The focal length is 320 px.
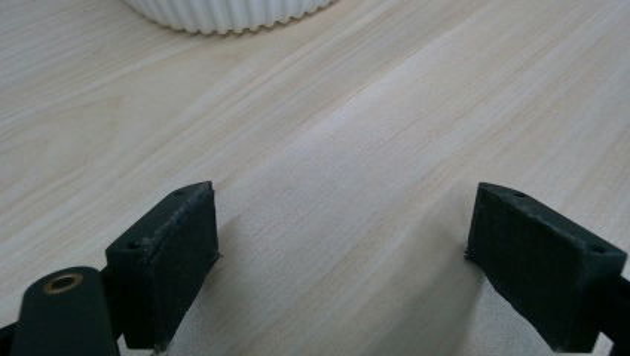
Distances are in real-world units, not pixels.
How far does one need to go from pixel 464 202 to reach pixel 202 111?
111 mm

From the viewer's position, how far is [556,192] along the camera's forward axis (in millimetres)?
116

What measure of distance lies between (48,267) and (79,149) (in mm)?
49

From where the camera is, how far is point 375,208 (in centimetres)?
11.5

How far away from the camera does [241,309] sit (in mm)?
100

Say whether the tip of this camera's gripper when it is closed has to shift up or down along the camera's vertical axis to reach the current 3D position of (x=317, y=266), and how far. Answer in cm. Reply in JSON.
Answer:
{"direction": "down", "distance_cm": 2.3}

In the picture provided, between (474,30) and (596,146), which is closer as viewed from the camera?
(596,146)

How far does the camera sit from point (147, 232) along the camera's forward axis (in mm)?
63

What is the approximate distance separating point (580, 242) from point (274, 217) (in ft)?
0.28

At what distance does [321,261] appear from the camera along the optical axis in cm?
10.6

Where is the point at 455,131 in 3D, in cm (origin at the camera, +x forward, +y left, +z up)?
(13.0, -5.8, 1.9)

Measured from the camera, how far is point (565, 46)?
0.15 m

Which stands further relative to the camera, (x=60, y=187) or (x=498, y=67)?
(x=498, y=67)

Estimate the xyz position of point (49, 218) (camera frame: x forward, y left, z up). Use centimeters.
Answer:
(11.6, 9.6, -1.5)

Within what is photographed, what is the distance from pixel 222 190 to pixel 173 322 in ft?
0.20

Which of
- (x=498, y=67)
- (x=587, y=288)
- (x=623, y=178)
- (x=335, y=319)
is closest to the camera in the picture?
(x=587, y=288)

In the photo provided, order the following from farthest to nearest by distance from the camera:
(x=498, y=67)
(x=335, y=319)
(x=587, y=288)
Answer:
(x=498, y=67), (x=335, y=319), (x=587, y=288)

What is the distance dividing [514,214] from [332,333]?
0.06 metres

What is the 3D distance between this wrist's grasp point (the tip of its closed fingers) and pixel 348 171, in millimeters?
14

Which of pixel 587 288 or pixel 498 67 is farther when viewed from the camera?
pixel 498 67

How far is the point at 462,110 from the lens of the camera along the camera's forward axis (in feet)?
0.44

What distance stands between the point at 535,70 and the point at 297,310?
147mm

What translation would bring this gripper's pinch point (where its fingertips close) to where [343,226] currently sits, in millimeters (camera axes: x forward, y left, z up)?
(-1, 0, -10)

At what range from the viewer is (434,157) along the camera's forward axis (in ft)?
0.41

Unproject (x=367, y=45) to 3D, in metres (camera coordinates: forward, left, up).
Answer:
(0.156, -0.026, 0.064)

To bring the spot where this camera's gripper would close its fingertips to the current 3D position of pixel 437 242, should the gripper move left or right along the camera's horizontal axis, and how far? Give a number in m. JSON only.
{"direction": "right", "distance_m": 0.031}

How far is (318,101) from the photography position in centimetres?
13.9
